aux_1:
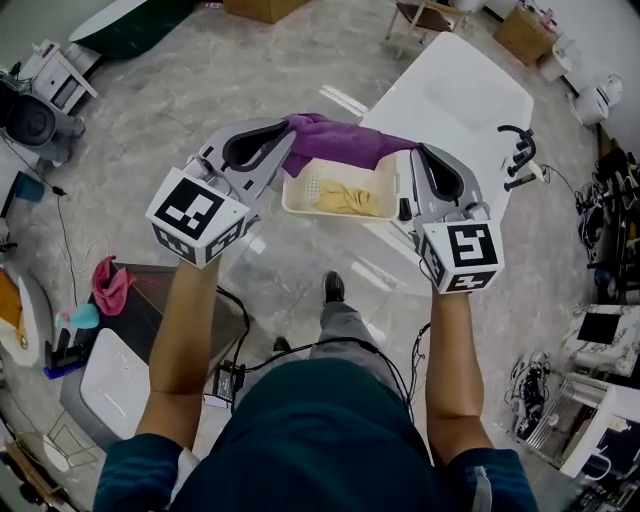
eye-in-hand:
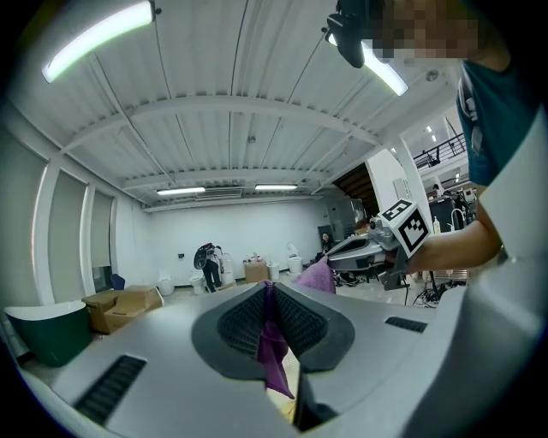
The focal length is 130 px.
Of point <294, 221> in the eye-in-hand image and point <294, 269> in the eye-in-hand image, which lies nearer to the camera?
point <294, 269> in the eye-in-hand image

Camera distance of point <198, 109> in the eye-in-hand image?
1.09 meters

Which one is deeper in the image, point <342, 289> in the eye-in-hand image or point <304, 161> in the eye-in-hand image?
point <304, 161> in the eye-in-hand image

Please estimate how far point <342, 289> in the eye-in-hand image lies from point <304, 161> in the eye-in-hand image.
3.10 meters

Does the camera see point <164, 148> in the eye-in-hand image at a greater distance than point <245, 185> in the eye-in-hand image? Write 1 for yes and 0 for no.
0

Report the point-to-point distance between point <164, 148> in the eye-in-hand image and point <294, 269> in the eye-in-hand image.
4.77 meters

